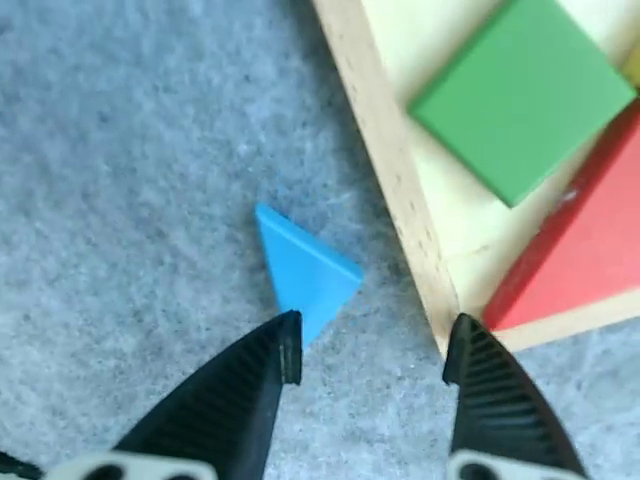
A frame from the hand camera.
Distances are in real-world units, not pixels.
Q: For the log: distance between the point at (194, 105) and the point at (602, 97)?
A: 9.1 cm
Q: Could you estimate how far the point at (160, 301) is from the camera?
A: 13.2 cm
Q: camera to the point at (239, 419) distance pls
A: 8.5 cm
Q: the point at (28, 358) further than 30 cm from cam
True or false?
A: False
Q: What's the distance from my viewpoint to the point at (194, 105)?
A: 10.9 cm
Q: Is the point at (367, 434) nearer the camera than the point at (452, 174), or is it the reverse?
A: The point at (452, 174)
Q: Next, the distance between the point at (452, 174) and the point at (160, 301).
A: 8.9 cm
